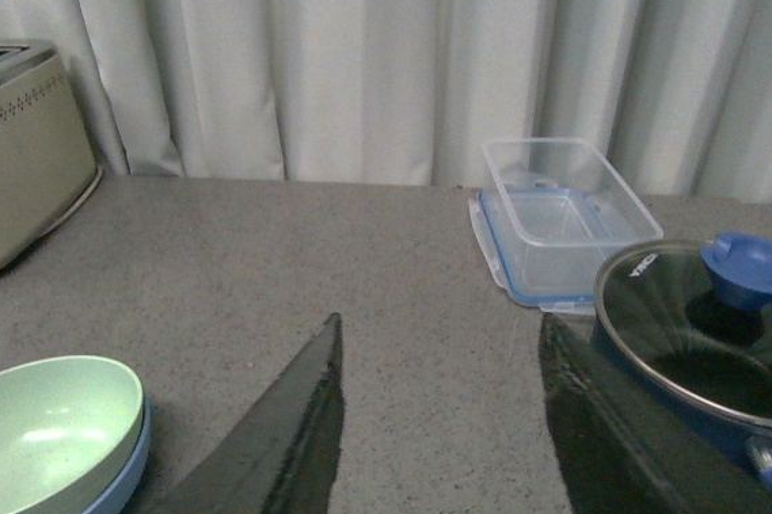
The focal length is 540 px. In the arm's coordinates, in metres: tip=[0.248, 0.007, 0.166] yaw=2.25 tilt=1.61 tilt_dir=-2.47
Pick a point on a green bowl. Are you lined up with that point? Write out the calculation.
Green bowl: at (46, 429)
Where the gripper would land, going straight down: below the picture
Offset right in the picture ~ -0.244 m
Offset up in the picture ~ 0.171 m
Picture right, in the arm's axes = (cos(yaw), sin(yaw)) = (cos(2.25), sin(2.25)) = (-0.628, 0.778)
Picture up, in the arm's axes = (-sin(yaw), cos(yaw)) = (-0.778, -0.628)
Move = offset right * picture right + offset up * picture up = -0.244 * (-0.628, 0.778) + 0.171 * (-0.778, -0.628) = (0.020, -0.297) m
New position = tip + move = (0.248, 0.007) + (0.020, -0.297) = (0.268, -0.290) m
Distance to move = sqrt(0.020**2 + (-0.297)**2) = 0.298 m
Lined up (within 0.02 m)? 0.298 >= 0.02, so no
